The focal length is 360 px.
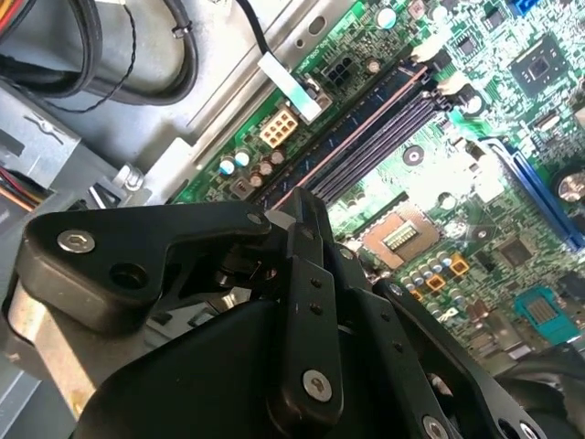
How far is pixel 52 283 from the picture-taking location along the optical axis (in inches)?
2.49

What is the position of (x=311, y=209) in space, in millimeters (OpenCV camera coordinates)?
(8, -4, 142)

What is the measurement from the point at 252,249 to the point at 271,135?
0.091 m

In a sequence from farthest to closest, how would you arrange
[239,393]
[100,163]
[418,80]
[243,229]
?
[100,163]
[418,80]
[243,229]
[239,393]

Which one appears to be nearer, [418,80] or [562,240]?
[418,80]

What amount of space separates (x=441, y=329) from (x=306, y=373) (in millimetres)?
59

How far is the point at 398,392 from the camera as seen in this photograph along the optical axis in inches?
2.70

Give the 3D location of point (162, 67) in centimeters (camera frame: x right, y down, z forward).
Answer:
(-6.9, -8.1, 19.1)

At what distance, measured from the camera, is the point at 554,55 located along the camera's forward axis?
176 mm

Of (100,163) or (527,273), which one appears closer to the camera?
(100,163)

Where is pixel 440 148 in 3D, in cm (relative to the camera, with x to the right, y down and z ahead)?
(8.2, -3.9, 20.0)

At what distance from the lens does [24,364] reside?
0.074 meters

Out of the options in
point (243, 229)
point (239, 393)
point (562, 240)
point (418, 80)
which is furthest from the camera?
point (562, 240)

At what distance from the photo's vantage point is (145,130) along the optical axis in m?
0.207

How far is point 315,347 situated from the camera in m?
0.070

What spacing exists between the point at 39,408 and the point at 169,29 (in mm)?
209

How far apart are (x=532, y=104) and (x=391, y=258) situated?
11.6cm

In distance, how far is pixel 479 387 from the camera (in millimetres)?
85

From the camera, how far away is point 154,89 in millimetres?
197

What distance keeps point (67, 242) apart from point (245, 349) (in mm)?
40

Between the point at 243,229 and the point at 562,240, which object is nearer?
the point at 243,229

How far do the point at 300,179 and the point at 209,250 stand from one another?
8.6cm

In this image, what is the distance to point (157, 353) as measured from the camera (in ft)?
0.208
